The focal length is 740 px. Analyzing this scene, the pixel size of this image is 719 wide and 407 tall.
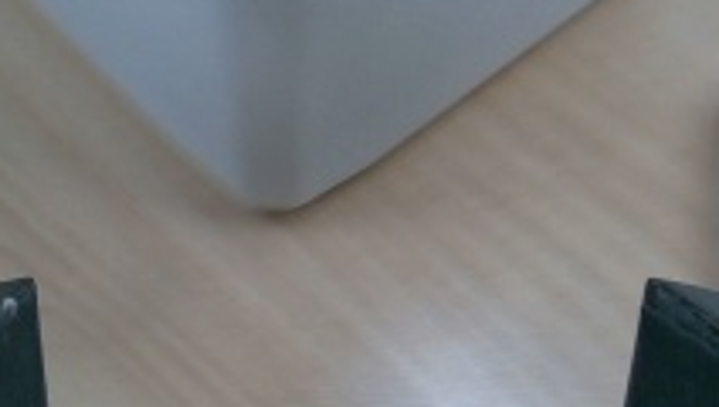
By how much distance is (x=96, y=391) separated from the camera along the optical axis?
5.40 inches

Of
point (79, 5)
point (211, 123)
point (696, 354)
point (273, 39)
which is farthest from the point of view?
point (79, 5)

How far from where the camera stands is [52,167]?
0.164 m

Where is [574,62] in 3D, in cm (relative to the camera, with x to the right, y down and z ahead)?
(5.2, -3.4, 19.2)

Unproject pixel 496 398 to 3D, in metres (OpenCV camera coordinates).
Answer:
(0.026, 0.038, 0.144)

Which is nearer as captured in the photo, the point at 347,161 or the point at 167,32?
the point at 167,32

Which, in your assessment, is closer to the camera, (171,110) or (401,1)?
(401,1)

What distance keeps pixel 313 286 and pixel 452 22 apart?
2.30 inches

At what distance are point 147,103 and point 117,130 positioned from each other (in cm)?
1.1

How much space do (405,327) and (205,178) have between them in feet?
0.184

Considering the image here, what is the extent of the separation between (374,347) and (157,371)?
44 mm

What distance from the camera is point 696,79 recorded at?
7.53 inches

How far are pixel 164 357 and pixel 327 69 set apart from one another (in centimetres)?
6.5

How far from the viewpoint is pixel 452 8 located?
0.141 meters

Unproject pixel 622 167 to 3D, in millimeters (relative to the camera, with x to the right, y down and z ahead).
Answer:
(58, -7, 176)

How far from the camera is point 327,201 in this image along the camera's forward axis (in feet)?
0.540

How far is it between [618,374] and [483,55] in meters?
0.072

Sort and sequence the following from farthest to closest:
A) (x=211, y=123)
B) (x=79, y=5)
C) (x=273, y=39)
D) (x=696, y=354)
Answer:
(x=79, y=5) → (x=211, y=123) → (x=273, y=39) → (x=696, y=354)

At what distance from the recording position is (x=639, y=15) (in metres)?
0.202

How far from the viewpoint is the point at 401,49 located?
139 millimetres

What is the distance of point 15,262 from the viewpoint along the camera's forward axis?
0.151 meters

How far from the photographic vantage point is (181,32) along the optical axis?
5.00 inches

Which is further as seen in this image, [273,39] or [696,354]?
[273,39]
